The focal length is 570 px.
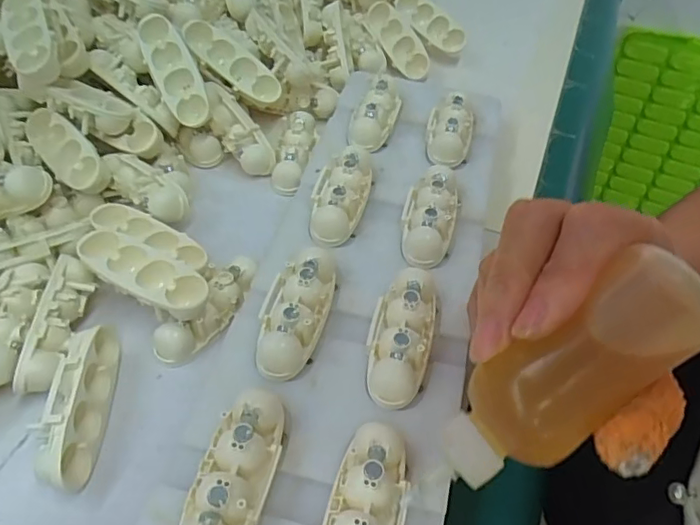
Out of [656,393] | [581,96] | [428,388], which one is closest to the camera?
[656,393]

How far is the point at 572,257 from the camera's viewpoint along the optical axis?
0.167 metres

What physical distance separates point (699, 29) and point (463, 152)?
0.855 m

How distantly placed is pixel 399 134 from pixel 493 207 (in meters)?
0.072

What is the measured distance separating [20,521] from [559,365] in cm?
19.3

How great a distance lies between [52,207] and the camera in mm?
287

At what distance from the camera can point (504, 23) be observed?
18.07 inches

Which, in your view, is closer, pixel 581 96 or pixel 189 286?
pixel 189 286

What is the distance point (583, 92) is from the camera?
16.24 inches

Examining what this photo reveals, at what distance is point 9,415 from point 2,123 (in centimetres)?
15.2

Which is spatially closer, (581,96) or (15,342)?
(15,342)

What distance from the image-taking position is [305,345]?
0.233 meters

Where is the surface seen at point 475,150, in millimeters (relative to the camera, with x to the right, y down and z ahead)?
(73, -65, 326)

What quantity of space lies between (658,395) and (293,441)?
0.404 feet

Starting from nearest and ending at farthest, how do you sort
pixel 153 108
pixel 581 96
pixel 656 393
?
pixel 656 393
pixel 153 108
pixel 581 96

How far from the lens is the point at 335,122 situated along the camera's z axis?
1.114 feet

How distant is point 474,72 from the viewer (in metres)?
0.406

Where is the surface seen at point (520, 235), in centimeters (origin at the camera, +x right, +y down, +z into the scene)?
(5.3, -0.8, 17.6)

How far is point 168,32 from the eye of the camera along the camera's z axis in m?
0.311

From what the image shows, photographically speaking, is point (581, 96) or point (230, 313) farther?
point (581, 96)

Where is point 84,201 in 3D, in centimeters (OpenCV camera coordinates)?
(-13.4, -3.1, 29.1)

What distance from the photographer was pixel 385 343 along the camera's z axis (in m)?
0.227

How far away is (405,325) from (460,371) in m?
0.029
